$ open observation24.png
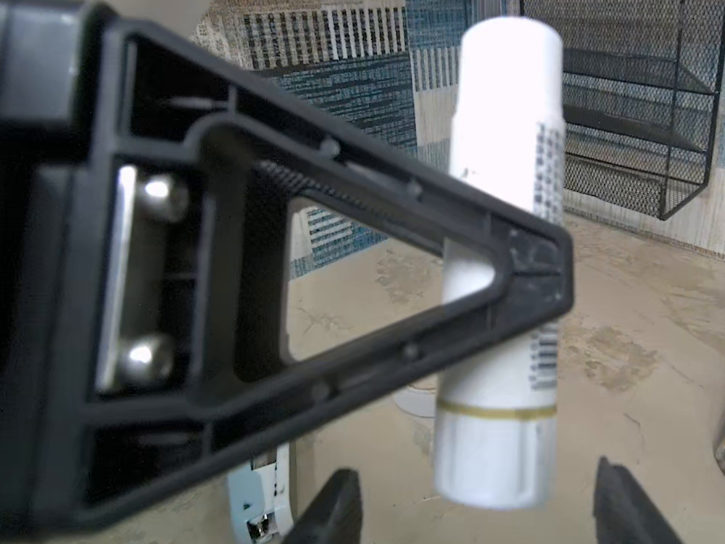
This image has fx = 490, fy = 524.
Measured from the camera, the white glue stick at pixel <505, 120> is 0.091m away.
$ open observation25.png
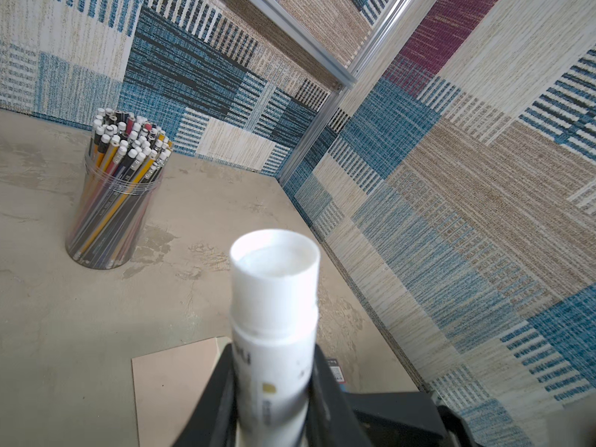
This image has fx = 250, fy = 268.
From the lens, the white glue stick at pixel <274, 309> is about 0.059m away.
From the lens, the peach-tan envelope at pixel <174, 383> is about 0.293m away.
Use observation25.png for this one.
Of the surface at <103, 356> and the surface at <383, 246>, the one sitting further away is the surface at <383, 246>.
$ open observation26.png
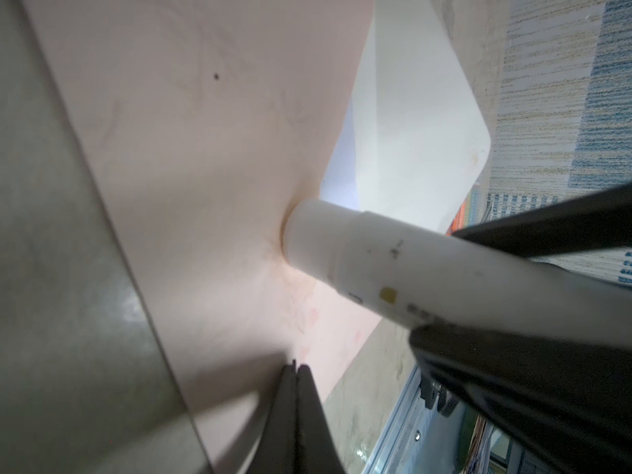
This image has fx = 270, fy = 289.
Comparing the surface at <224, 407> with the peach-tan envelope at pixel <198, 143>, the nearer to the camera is the peach-tan envelope at pixel <198, 143>.
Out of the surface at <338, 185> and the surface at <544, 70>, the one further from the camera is the surface at <544, 70>.
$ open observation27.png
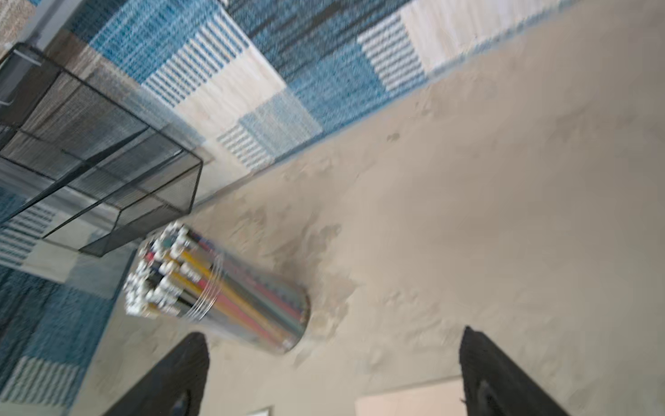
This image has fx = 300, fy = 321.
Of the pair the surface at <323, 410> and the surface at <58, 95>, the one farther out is the surface at <58, 95>.
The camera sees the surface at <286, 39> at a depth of 0.455m.
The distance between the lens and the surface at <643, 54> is 0.302m.
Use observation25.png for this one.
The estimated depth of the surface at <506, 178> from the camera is 0.561m.
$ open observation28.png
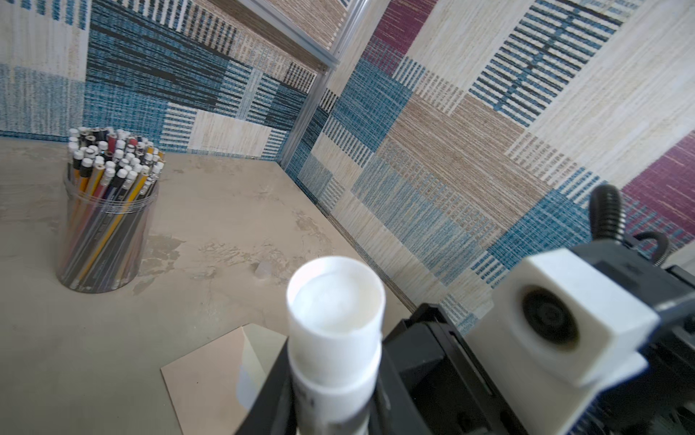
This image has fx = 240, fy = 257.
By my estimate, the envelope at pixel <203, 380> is 0.312m from the camera.
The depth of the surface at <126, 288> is 0.341m.
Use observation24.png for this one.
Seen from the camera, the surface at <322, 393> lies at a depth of 0.080m.
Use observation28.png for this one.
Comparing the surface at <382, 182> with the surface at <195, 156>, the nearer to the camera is the surface at <195, 156>.
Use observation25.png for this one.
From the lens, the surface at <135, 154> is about 0.238m away.
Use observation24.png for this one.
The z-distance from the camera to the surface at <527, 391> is 0.089m.
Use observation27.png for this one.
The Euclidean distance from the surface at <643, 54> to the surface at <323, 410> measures 0.479m.
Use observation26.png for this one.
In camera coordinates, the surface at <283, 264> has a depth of 0.087m.
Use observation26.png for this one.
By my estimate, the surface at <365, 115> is 0.105m from the camera.
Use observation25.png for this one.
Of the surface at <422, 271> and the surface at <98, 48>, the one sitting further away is the surface at <422, 271>.
